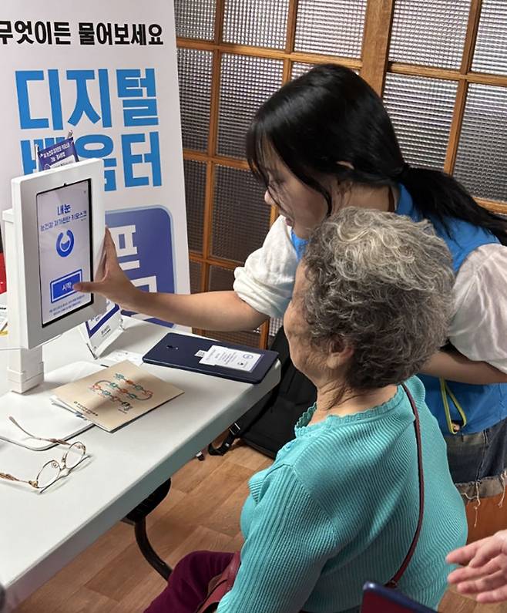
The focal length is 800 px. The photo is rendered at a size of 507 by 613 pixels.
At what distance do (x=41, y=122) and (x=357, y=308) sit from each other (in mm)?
1633

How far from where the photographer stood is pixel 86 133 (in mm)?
2582

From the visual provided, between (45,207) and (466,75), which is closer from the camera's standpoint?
(45,207)

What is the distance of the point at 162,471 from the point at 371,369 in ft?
1.59

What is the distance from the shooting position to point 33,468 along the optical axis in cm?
141

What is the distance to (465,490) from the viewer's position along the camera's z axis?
1742 millimetres

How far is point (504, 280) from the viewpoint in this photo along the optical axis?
5.14 ft

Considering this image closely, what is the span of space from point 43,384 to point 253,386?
1.49ft

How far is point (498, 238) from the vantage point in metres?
1.65

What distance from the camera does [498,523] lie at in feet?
8.73

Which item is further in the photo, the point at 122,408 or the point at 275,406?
the point at 275,406

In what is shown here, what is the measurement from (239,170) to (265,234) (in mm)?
271

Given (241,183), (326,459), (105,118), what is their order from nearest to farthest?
1. (326,459)
2. (105,118)
3. (241,183)

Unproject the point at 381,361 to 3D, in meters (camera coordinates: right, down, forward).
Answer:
(0.19, 0.08, 1.18)

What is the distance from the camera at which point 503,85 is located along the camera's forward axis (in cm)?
258

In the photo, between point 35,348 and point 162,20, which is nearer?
point 35,348

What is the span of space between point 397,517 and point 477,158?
1801mm

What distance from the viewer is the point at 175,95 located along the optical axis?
2779 mm

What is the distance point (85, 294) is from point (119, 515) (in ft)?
1.60

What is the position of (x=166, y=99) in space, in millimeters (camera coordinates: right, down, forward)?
(-300, -709, 2756)

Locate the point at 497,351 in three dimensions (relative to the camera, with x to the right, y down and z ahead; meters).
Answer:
(0.48, 0.09, 1.59)

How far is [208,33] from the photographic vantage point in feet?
9.95

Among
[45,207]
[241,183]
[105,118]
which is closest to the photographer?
[45,207]
